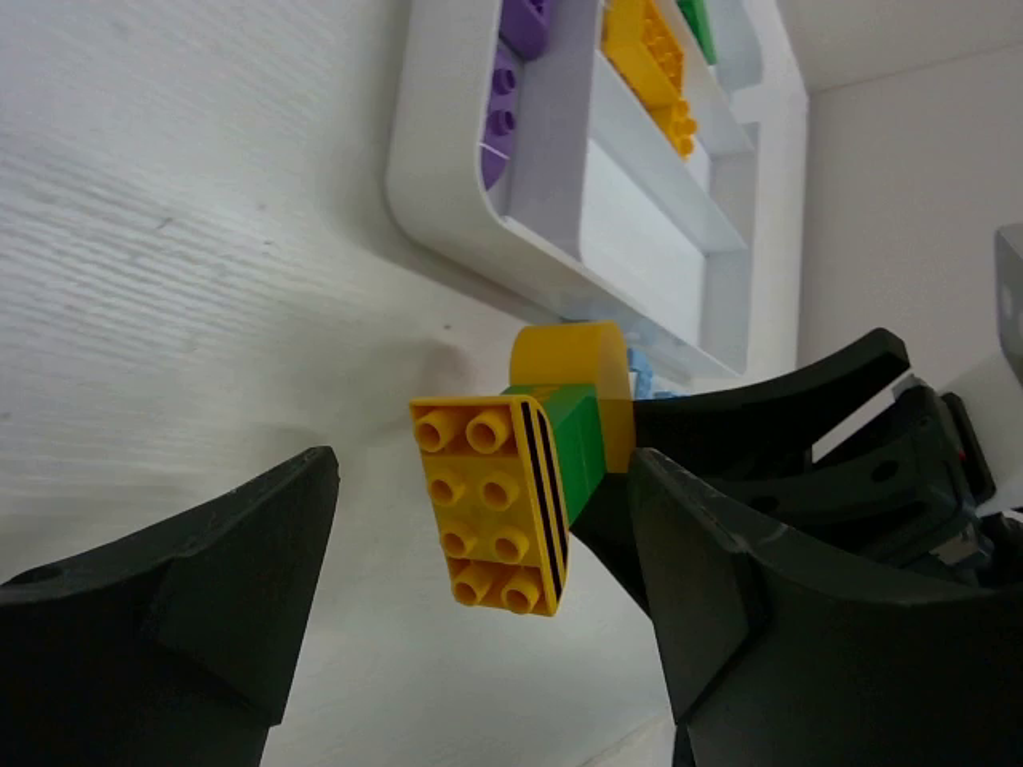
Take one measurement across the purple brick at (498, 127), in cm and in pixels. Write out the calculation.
True span ≈ 5.1 cm
Opposite edges: (494, 183), (505, 51)
Span in the image = sqrt((505 - 494)^2 + (183 - 51)^2) = 132 px
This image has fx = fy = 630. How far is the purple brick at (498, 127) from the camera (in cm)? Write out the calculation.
Depth = focal length * true span / span in the image = 630 * 5.1 / 132 = 24.3 cm
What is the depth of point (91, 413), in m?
0.145
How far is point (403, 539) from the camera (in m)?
0.228
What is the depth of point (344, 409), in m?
0.205
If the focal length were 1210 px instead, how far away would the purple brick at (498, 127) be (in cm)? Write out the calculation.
Depth = focal length * true span / span in the image = 1210 * 5.1 / 132 = 46.8 cm
